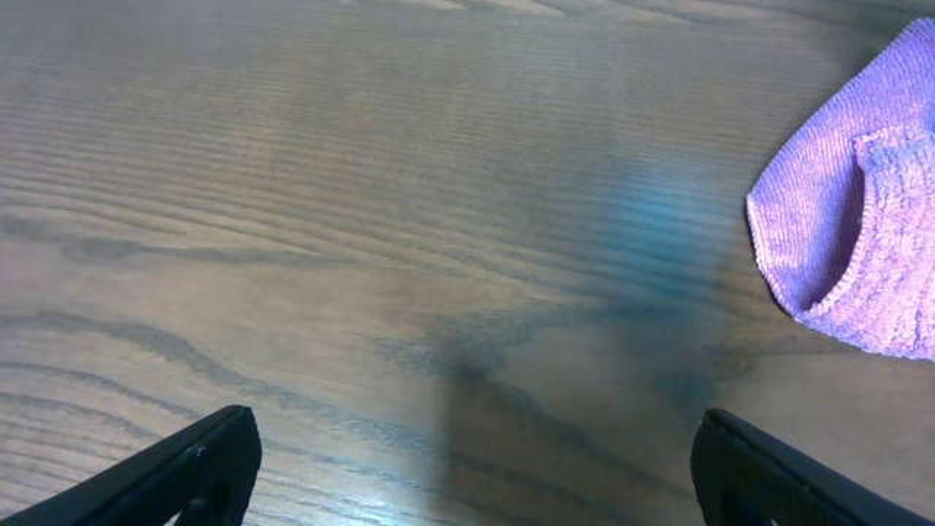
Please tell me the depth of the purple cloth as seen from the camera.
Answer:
Approximately 21.0 cm.
